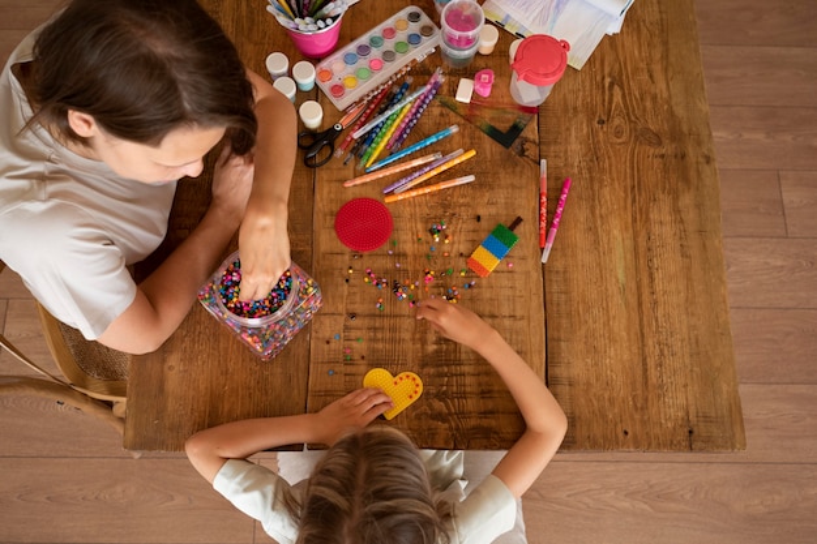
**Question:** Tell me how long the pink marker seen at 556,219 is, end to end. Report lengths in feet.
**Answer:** about 0.4 feet

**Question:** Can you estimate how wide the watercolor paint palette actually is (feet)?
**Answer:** about 0.3 feet

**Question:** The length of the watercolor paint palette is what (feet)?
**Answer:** about 0.7 feet

